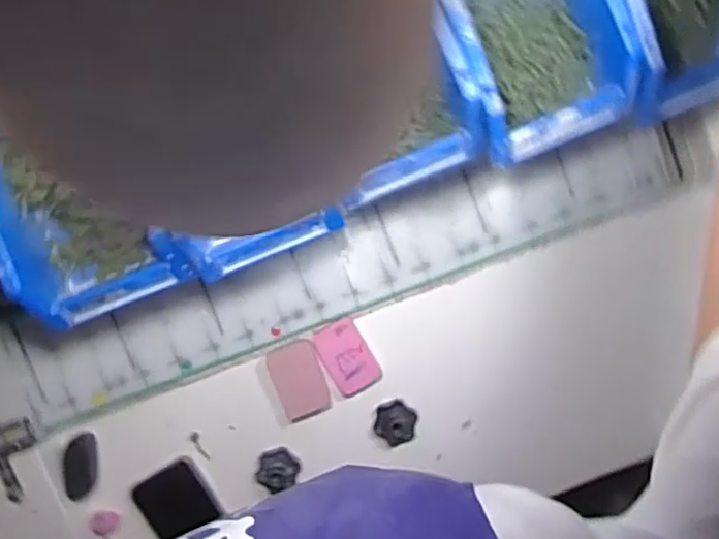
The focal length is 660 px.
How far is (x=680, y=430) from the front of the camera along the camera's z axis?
28.4 cm

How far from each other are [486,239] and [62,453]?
467 millimetres

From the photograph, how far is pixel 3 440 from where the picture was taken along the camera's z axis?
645 mm

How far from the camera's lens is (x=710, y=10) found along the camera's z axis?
1.699 feet

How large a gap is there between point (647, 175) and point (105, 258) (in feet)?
1.689

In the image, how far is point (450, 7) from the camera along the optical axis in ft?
1.530

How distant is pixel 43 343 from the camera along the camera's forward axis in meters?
0.646

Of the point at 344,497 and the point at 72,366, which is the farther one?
the point at 72,366

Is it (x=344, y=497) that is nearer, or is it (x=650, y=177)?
(x=344, y=497)

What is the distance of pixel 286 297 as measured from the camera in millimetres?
654

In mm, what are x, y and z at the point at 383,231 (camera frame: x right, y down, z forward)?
(24, -37, 652)

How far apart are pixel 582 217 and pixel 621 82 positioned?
0.570ft

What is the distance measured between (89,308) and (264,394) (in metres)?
0.214

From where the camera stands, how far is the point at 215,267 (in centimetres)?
51.6

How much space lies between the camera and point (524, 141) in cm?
51.5

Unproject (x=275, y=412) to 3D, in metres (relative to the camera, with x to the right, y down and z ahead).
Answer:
(-0.086, 0.146, 0.668)

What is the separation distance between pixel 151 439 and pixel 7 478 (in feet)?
0.435

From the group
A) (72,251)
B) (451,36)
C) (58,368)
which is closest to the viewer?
(451,36)

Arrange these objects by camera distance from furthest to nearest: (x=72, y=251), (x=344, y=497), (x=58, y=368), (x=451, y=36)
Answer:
(x=58, y=368), (x=72, y=251), (x=451, y=36), (x=344, y=497)

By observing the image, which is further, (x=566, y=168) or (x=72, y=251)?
(x=566, y=168)

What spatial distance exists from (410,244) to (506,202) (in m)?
0.104

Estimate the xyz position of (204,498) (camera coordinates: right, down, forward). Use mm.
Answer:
(-157, 231, 662)

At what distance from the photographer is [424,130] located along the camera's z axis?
1.745 ft
